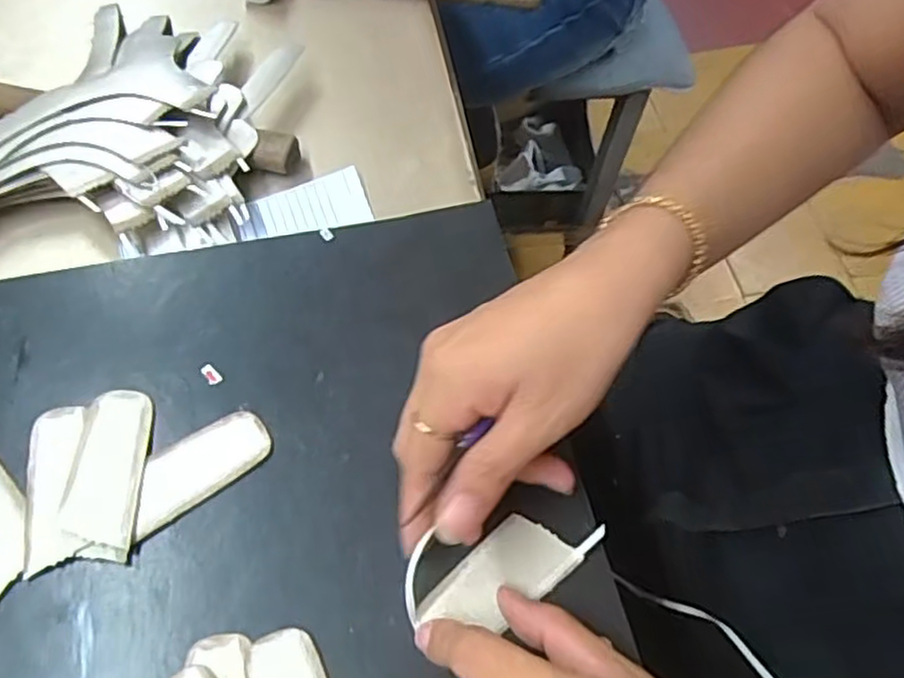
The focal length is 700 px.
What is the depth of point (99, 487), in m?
0.31
